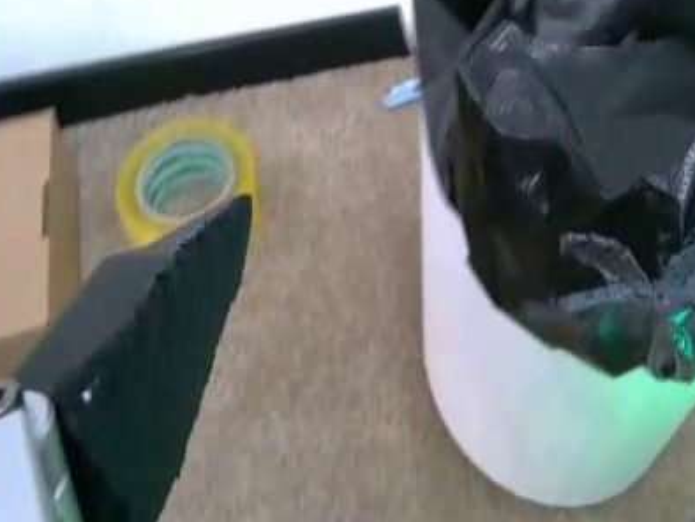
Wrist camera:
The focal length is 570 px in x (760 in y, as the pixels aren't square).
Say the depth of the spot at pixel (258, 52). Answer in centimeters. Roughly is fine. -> 57
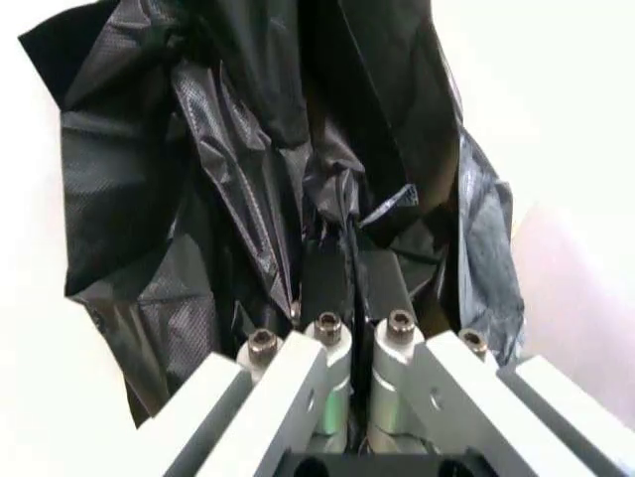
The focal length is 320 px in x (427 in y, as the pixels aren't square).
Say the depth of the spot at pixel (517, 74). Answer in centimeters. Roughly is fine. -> 36
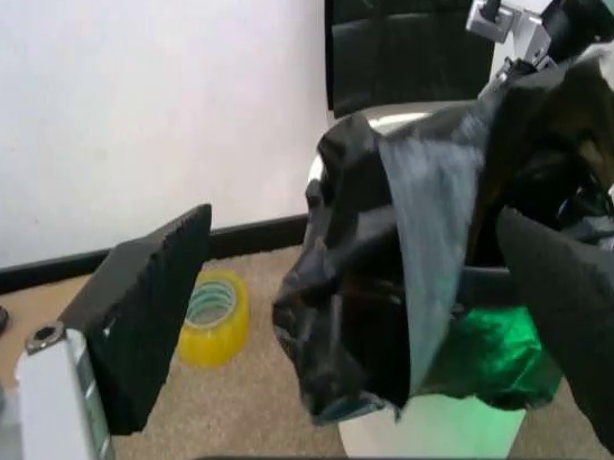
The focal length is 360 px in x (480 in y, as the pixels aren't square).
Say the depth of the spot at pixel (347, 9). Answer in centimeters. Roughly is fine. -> 53
